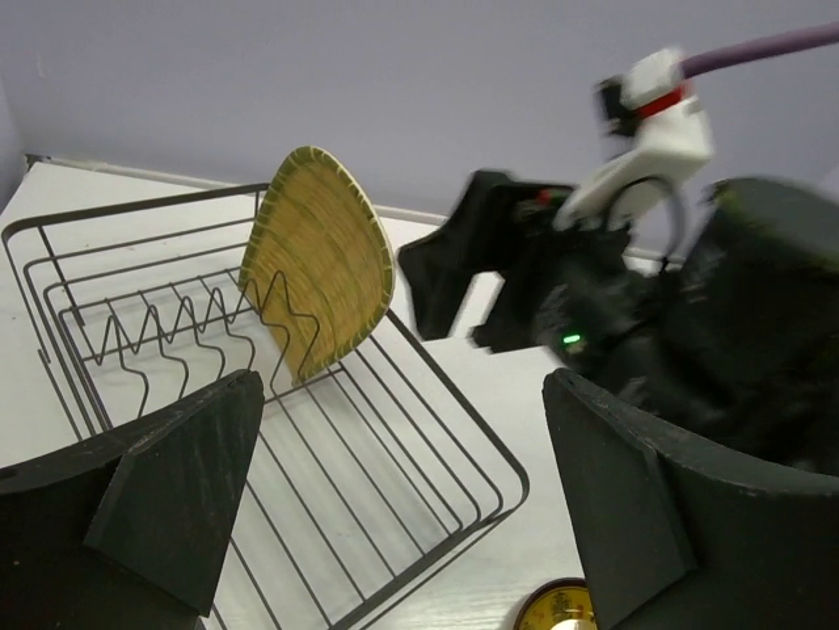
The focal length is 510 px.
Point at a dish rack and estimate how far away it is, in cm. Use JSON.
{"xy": [380, 475], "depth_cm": 46.9}
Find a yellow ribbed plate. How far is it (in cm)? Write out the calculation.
Pixel: (319, 235)
Endpoints: (270, 184), (361, 341)
Size in pixels = √((361 − 270)² + (341 − 184)²) = 181 px
Actual size ≈ 16.3 cm
Depth = focal length × actual size ÷ size in pixels = 510 × 16.3 ÷ 181 = 45.9 cm
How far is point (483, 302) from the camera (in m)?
0.680
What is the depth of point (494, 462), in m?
0.517
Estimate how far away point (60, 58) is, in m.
0.568
